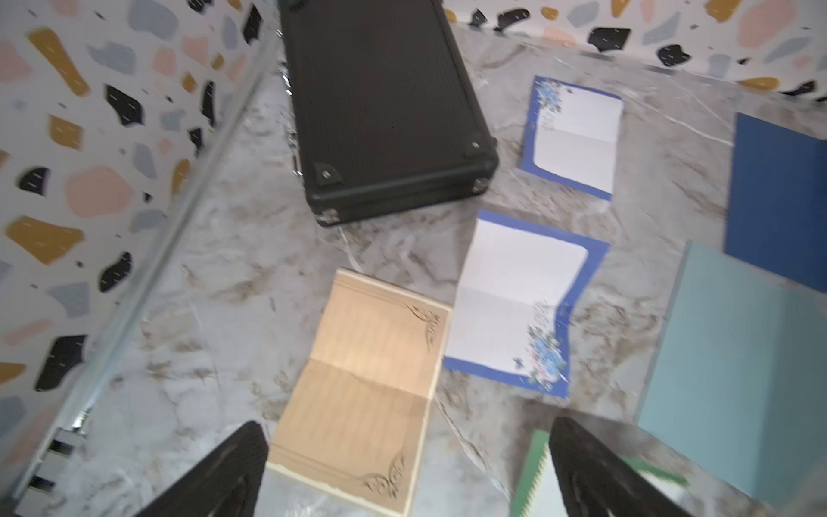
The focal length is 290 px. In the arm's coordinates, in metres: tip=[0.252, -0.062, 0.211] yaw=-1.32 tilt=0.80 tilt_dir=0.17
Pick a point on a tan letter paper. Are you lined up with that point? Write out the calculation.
Tan letter paper: at (372, 390)
Going straight down, the gripper lands at: (393, 395)
Gap right in the image ≈ -0.021 m
Gap up in the image ≈ 0.003 m
Image right, in the arm's axes = (cos(yaw), sin(yaw)) = (cos(-1.32), sin(-1.32)) = (0.248, -0.969)
Image up, in the arm's axes = (-sin(yaw), cos(yaw)) = (0.969, 0.248)
Move = gap right * image right + gap up * image up = -0.021 * (0.248, -0.969) + 0.003 * (0.969, 0.248) = (-0.002, 0.021) m
Goal = tip + move = (0.252, -0.062) + (-0.002, 0.021) = (0.250, -0.041) m
Distance to move = sqrt((-0.002)^2 + 0.021^2) = 0.021 m
Lined up (within 0.02 m)? 0.021 >= 0.02, so no
